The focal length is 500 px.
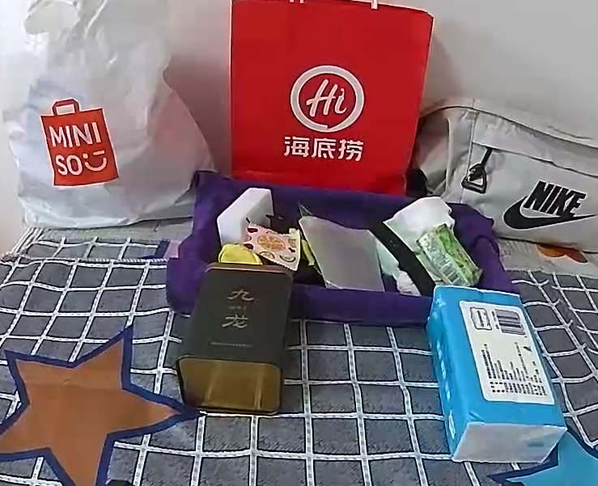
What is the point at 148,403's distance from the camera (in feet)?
1.261

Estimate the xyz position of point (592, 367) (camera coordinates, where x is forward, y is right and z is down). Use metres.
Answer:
(0.443, 0.307, 0.116)

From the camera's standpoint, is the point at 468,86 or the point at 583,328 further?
the point at 468,86

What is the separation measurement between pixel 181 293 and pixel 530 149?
1.564ft

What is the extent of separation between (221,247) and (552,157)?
1.476 ft

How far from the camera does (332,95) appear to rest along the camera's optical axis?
0.584m

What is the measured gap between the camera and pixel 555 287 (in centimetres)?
57.6

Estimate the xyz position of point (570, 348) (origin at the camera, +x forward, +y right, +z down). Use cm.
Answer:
(47.7, 29.7, 10.2)

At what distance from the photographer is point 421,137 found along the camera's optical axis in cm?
68.9

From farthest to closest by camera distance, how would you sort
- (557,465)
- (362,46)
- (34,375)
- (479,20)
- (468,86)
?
(468,86), (479,20), (362,46), (34,375), (557,465)

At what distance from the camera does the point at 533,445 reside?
342 millimetres

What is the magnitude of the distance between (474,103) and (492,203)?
13.7 centimetres

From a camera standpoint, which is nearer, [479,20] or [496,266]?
[496,266]

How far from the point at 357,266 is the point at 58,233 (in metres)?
0.375

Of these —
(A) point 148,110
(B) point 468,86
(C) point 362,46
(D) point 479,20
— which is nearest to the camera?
(A) point 148,110

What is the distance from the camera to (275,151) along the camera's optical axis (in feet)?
2.059

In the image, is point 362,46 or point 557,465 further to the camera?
point 362,46

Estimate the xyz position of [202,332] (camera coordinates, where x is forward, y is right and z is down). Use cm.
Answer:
(37.6, -7.5, 6.8)

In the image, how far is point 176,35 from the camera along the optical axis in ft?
2.125

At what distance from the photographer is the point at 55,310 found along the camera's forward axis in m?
0.478

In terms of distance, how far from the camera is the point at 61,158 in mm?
528

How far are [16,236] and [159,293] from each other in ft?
1.571

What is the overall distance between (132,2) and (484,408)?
496 millimetres
